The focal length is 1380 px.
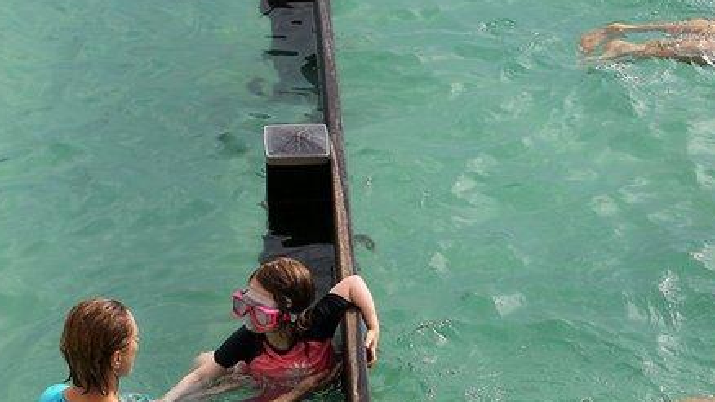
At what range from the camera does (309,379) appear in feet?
18.7

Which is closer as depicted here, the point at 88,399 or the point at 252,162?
the point at 88,399

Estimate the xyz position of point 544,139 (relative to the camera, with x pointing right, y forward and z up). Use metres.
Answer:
(1.10, 8.17, 0.36)

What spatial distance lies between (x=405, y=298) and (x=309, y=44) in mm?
2502

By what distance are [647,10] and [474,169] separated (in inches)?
89.0

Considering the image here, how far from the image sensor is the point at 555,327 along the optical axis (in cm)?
662

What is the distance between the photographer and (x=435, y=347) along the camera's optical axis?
649 cm

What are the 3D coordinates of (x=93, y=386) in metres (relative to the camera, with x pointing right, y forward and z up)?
(-0.88, 4.64, -0.62)

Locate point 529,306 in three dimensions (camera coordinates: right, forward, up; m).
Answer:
(0.84, 6.78, -0.52)

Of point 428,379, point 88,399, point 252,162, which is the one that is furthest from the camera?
point 252,162

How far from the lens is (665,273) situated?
696 centimetres

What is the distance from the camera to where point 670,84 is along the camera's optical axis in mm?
8555

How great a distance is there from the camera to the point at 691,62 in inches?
342

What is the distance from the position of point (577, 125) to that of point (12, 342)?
11.7ft

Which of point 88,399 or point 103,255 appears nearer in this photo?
point 88,399

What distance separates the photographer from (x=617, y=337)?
257 inches

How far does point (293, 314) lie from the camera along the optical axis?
5.51 meters

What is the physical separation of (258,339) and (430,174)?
244 cm

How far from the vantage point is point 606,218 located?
24.5 ft

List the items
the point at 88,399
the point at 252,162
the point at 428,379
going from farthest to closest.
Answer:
the point at 252,162 → the point at 428,379 → the point at 88,399

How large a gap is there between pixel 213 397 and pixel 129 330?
1334 millimetres

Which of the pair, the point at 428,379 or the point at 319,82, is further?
the point at 319,82

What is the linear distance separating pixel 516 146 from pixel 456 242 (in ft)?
3.55
